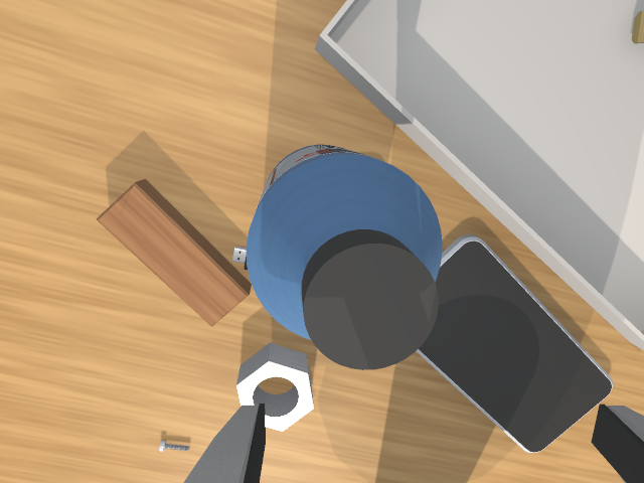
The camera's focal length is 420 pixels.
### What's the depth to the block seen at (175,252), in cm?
20.4 centimeters

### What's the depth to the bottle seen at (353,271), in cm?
8.9 centimeters

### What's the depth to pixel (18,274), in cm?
21.8 centimeters

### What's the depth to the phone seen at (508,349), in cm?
24.5 centimeters

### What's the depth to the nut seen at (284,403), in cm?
24.0 centimeters

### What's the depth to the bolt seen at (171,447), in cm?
24.8 centimeters

